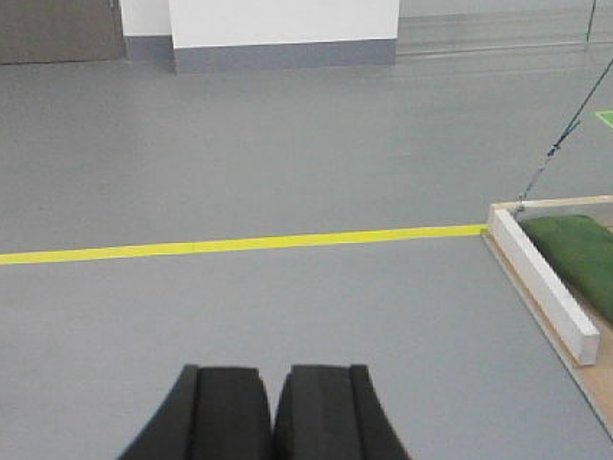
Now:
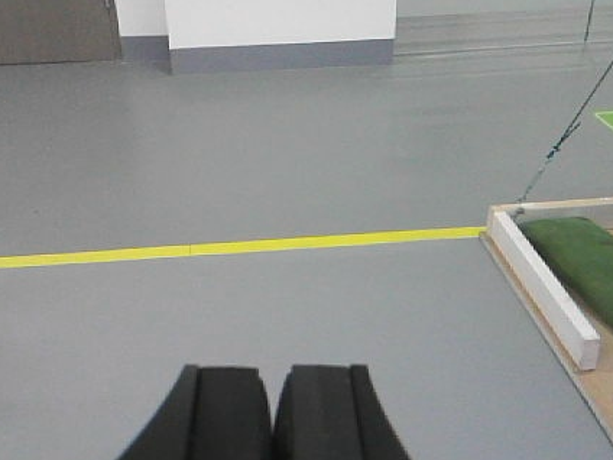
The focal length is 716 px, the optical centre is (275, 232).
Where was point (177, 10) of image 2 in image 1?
[180, 11]
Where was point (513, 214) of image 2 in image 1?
[514, 212]
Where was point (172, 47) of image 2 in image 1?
[176, 46]
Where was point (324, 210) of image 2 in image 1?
[326, 208]
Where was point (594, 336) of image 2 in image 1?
[594, 332]
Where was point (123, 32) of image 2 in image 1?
[127, 32]
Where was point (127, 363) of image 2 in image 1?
[132, 358]
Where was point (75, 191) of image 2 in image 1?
[80, 189]
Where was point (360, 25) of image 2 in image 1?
[363, 25]
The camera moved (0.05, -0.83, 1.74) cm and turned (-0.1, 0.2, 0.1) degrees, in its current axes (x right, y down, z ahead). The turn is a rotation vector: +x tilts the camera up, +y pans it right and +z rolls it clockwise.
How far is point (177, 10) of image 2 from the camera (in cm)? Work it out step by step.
In image 1: (180, 11)
Lens distortion: small
With the camera's turn undone = (180, 11) rotated by (0.1, -0.2, -0.1) degrees = (177, 10)
Shift in x = 177 − 177 = 0 px, too small to triangulate
Depth by eye ≈ 294.2 cm
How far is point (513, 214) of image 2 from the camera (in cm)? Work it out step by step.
In image 1: (514, 212)
Lens distortion: small
With the camera's turn undone = (514, 212) rotated by (0.1, -0.2, -0.1) degrees = (511, 210)
Shift in y = 210 − 214 = -4 px, too small to triangulate
Depth by eye ≈ 178.0 cm
